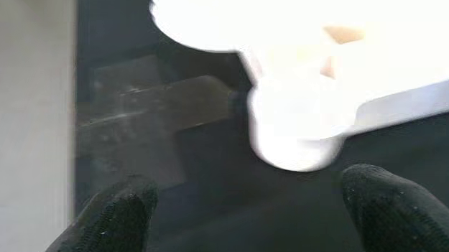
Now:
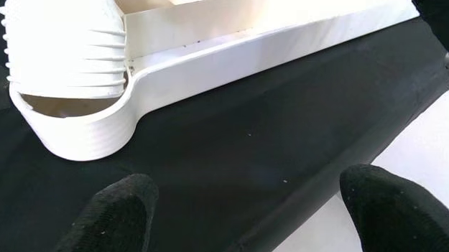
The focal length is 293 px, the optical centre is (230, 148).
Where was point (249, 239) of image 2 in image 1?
out of view
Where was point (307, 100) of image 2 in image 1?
out of view
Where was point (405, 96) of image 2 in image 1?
out of view
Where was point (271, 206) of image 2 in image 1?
out of view
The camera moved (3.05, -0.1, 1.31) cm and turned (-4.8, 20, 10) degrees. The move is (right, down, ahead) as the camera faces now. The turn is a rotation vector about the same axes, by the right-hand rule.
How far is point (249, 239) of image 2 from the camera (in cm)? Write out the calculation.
In image 1: out of view, so can't triangulate
Depth ≈ 17.6 cm
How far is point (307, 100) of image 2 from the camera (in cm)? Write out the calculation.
In image 1: out of view, so can't triangulate
Depth ≈ 25.4 cm
